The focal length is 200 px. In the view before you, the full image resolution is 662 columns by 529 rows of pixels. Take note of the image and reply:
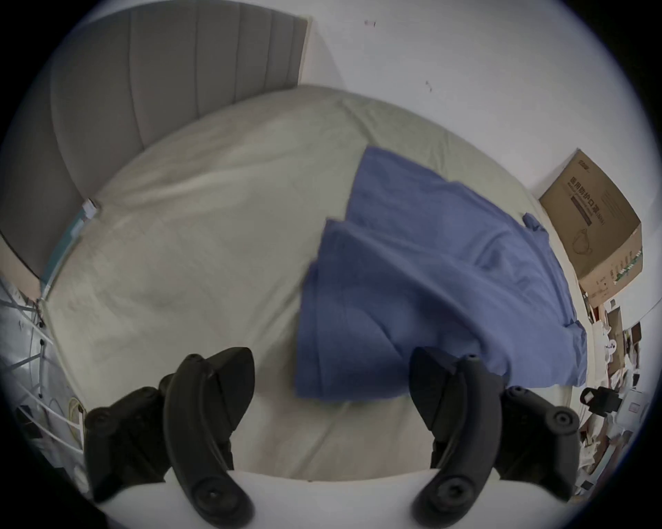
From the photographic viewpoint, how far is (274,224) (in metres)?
0.172

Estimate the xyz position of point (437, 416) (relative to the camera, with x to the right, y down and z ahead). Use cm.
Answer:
(4.8, 6.9, 6.4)

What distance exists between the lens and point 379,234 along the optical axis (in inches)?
7.29

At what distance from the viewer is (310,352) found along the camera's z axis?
11.8cm

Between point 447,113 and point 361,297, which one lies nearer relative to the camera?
point 361,297

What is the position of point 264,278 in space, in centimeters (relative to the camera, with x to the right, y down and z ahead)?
(-5.0, 0.9, 14.2)

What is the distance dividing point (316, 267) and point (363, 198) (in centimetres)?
10.8

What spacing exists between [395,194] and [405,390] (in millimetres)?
220

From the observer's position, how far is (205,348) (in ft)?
0.347

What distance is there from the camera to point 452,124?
0.652m

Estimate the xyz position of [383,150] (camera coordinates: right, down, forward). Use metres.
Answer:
(0.094, -0.206, 0.305)

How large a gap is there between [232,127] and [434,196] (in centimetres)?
37.5

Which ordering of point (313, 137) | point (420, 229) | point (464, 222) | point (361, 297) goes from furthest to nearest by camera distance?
1. point (313, 137)
2. point (464, 222)
3. point (420, 229)
4. point (361, 297)

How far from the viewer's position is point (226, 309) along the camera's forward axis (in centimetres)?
12.3

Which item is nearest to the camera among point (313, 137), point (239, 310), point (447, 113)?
point (239, 310)

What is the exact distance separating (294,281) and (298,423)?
100mm

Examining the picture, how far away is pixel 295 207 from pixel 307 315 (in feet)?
0.361

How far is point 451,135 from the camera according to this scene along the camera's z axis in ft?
1.996

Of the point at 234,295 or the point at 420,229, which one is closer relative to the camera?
the point at 234,295

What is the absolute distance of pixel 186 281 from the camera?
12.6 centimetres

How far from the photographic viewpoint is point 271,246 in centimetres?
15.9

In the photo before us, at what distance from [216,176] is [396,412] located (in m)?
0.294

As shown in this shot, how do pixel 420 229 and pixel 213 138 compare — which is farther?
pixel 213 138
